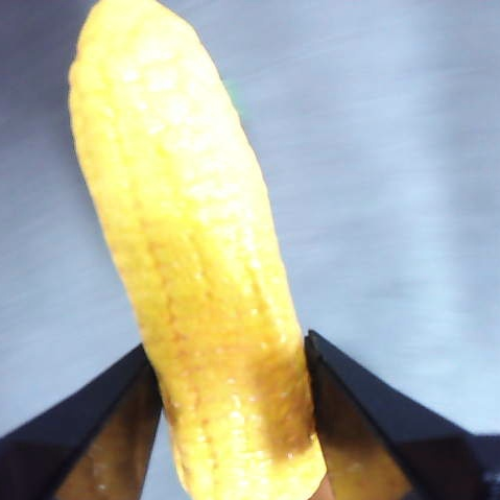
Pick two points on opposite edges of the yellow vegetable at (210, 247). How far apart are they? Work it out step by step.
Actual size ≈ 3.5 cm
Opposite edges: (121, 276), (273, 228)
Size in the image = √((273 - 121)² + (276 - 228)²) = 159 px
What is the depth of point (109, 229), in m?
0.10
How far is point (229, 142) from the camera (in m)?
0.10
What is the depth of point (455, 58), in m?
0.34
